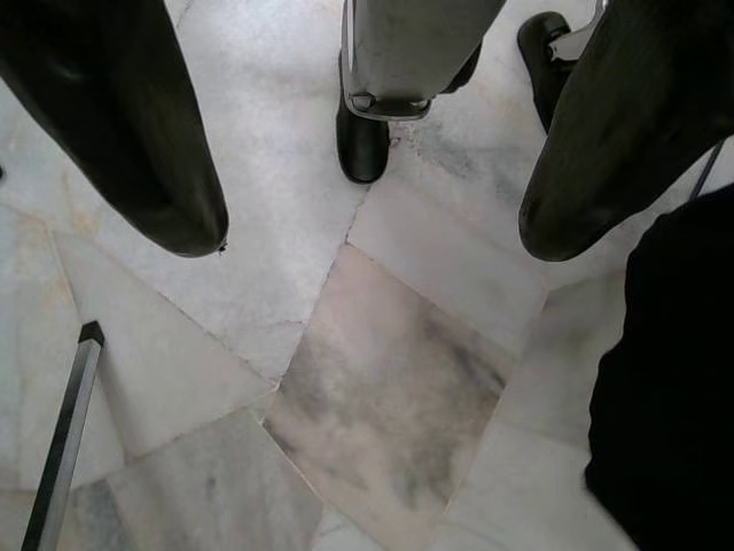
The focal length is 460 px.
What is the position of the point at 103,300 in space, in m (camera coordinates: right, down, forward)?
(-0.353, 0.024, 0.605)

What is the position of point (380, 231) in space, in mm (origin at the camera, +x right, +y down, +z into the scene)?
(17, -69, 620)

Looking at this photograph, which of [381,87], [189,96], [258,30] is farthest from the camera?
[258,30]

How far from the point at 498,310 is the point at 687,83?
59.4cm

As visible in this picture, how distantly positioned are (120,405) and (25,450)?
140mm

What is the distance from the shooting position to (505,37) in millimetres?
611

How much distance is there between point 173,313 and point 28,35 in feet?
1.922

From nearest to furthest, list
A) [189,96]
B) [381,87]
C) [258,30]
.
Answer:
[189,96], [381,87], [258,30]

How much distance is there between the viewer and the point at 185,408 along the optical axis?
621 mm

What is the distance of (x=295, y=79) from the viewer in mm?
593

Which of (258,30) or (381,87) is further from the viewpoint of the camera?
(258,30)

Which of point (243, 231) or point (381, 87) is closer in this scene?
point (381, 87)

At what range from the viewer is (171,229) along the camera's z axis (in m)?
0.085

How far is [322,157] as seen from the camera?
606 millimetres

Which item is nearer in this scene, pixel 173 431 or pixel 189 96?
pixel 189 96

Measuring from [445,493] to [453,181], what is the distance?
443 millimetres

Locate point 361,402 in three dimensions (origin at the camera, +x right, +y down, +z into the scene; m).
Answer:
(-0.008, 0.167, 0.637)

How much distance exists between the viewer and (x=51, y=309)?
23.69 inches

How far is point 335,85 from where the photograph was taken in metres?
0.597

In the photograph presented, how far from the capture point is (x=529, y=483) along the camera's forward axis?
0.665m

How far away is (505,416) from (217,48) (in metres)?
0.633

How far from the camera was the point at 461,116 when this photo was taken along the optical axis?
61.6 centimetres

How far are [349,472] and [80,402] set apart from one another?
1.166 ft
